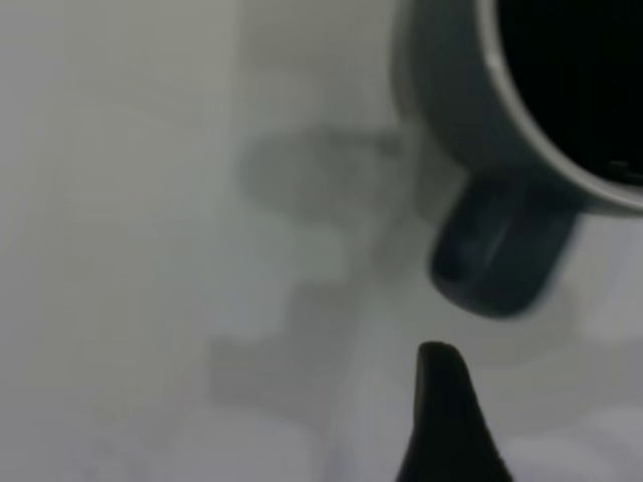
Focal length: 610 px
the camera and the spot at [390, 123] more than 9 centimeters apart? Yes or no? Answer: Yes
Estimate the camera's range to the spot at [203, 259]. In cm, please. Number only. Answer: 22.5
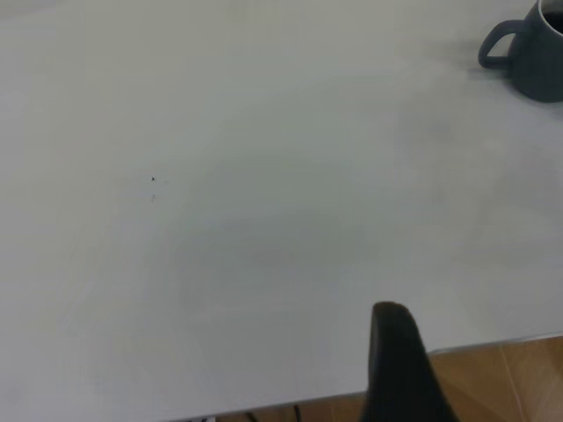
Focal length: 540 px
the camera and the cup at [532, 54] more than 30 centimeters apart? Yes or no? Answer: Yes
Estimate the camera's range to the spot at [525, 183]. In cm, please. Number only. Answer: 52.3
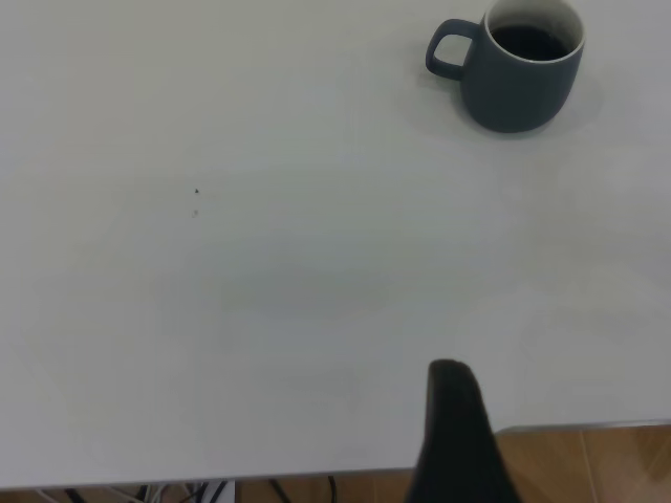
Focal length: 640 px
the camera and the wooden floor at [586, 467] more than 300 centimeters apart? Yes or no? Answer: No
Estimate the camera's range to the spot at [416, 459]. In cm, please. Number only. Answer: 44.8
